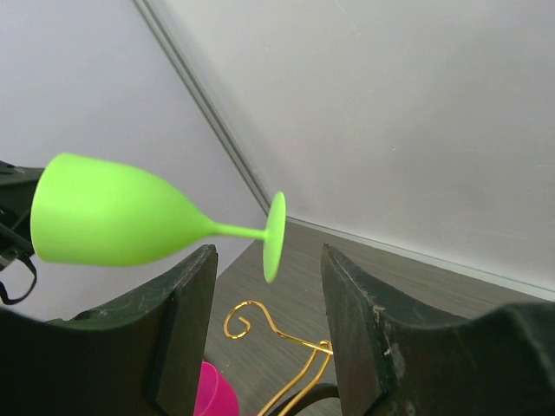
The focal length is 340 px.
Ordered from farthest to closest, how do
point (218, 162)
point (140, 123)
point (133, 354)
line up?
point (218, 162) → point (140, 123) → point (133, 354)

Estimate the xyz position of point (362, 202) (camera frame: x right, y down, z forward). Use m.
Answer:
(0.181, -0.019, 0.685)

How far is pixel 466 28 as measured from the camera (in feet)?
1.155

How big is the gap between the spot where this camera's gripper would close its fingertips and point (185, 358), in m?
0.061

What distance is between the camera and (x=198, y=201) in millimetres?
895

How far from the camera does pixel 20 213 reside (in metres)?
0.289

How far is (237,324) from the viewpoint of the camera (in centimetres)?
73.3

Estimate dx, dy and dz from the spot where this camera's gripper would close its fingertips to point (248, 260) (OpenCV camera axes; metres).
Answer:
(-0.061, 0.109, 0.740)

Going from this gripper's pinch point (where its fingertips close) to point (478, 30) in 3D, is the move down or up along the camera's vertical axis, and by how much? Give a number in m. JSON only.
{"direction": "up", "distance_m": 0.204}

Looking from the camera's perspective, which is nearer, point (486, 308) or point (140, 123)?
point (486, 308)

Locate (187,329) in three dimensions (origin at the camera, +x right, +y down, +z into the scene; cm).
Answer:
(-2.5, 3.5, 10.2)

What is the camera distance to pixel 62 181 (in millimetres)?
225

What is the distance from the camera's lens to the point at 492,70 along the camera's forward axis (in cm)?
36.2

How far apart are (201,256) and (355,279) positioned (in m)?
0.057

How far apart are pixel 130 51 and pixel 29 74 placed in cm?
20.0

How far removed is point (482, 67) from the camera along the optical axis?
14.40 inches

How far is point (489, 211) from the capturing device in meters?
0.485

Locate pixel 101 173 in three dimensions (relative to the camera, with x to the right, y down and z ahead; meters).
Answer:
(-0.121, -0.027, 0.238)

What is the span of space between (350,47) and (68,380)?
19.90 inches

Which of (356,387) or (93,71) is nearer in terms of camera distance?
(356,387)

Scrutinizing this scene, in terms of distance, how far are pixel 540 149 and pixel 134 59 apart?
0.755 m

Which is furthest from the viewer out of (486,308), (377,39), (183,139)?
(183,139)

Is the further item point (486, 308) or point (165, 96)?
point (165, 96)

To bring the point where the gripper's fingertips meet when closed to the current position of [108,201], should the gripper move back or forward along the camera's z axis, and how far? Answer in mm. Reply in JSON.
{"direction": "forward", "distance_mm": 78}

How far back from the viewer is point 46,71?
0.656 metres

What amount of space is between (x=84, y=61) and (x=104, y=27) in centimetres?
8.5

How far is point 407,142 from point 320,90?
165 mm
